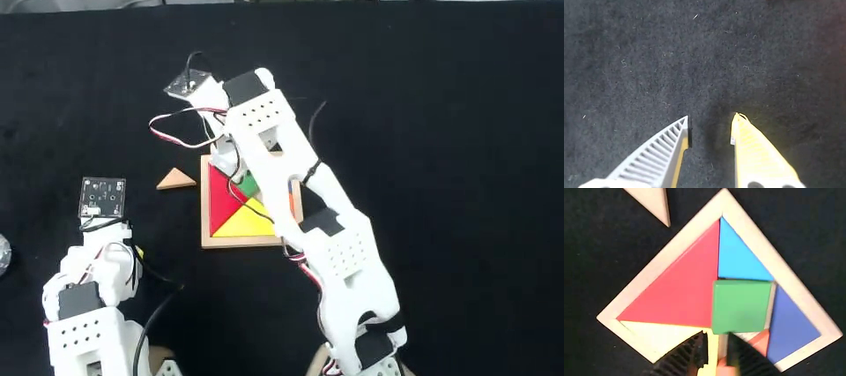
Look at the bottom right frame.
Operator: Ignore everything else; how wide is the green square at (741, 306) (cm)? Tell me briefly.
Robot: The span of the green square at (741, 306) from edge to edge is 4.1 cm.
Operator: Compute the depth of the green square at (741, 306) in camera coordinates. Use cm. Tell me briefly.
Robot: The estimated depth of the green square at (741, 306) from the camera is 14.9 cm.
